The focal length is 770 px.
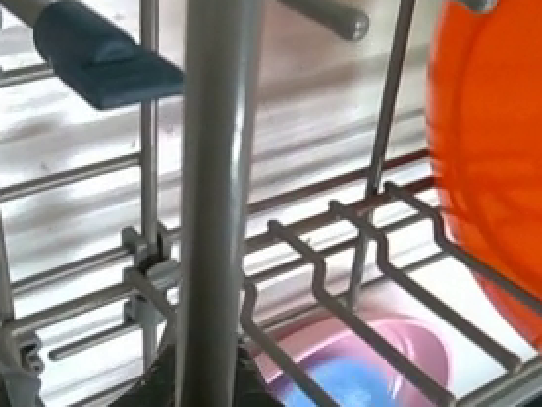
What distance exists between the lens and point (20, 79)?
204 millimetres

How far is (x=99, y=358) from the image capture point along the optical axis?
289 mm

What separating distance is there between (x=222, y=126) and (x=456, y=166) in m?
0.20

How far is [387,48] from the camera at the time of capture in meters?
0.30

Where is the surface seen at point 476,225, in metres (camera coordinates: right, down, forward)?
(0.063, 0.007, 0.240)

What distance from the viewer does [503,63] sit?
221mm

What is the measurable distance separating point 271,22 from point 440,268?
18.8 cm

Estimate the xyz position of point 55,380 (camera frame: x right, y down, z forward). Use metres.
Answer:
(-0.081, 0.066, 0.281)

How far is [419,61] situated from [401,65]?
21mm

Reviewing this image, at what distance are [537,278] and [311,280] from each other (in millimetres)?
138

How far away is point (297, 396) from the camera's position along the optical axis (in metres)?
0.35

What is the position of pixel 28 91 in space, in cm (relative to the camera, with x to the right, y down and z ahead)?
(-6.8, -3.1, 21.5)

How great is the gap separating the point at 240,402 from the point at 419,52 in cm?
23.7

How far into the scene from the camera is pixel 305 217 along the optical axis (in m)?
0.32

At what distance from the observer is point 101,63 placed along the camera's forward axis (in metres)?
0.10

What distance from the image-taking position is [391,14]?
291mm

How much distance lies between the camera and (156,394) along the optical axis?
0.10 m
